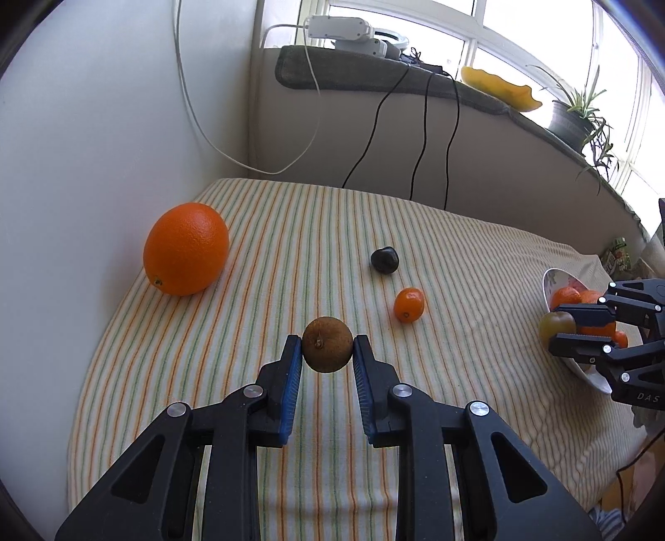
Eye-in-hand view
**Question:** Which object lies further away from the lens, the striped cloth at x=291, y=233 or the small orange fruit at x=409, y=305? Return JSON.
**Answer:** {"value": "striped cloth"}

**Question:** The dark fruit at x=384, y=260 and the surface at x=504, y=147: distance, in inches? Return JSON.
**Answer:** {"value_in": 17}

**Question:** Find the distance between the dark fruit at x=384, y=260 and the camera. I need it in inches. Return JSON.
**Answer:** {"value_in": 8}

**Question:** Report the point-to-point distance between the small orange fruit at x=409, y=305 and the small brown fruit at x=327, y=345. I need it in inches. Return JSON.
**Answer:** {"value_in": 4}

